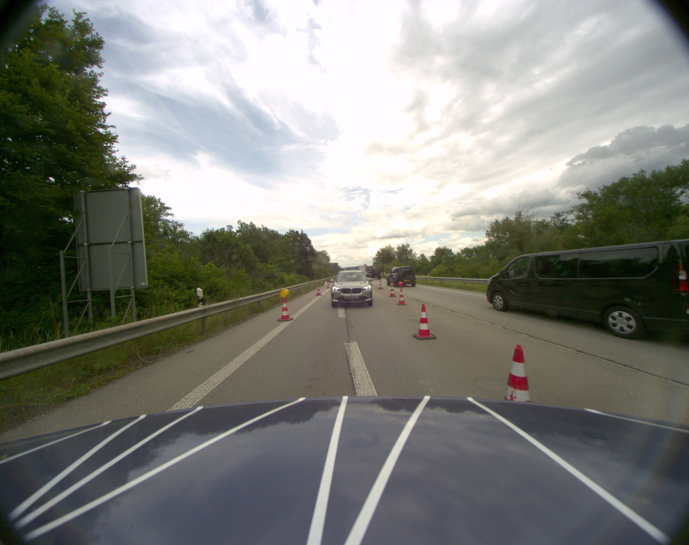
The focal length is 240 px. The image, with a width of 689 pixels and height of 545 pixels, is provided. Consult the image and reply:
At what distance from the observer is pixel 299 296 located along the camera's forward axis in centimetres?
1697

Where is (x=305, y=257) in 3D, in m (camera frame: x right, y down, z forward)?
(-6.69, -2.97, 40.46)

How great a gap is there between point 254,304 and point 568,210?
2929 inches

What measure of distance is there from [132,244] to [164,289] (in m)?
5.34

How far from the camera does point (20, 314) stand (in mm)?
5959

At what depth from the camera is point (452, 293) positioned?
15.7m

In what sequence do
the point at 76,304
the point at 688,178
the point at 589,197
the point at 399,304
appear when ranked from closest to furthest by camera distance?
the point at 76,304, the point at 399,304, the point at 688,178, the point at 589,197

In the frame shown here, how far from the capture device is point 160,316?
7.15 meters

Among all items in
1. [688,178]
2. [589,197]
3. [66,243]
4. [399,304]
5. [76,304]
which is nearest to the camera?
[66,243]

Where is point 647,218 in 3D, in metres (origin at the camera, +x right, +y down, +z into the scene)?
(56.18, -10.59, 45.10)

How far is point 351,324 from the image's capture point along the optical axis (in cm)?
777

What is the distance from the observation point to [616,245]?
3944cm

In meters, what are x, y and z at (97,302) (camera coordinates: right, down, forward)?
(-7.34, 0.81, 7.15)

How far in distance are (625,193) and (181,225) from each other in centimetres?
8908

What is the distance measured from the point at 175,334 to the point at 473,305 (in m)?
11.0

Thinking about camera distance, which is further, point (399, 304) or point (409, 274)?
point (409, 274)

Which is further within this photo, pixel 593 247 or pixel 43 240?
pixel 593 247

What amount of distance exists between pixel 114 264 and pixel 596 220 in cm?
6198

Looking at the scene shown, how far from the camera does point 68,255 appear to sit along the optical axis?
6.61 meters

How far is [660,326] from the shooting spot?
4.31 meters

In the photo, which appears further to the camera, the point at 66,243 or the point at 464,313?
the point at 464,313

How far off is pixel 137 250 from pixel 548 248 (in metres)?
42.9

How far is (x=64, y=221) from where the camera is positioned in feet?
19.2
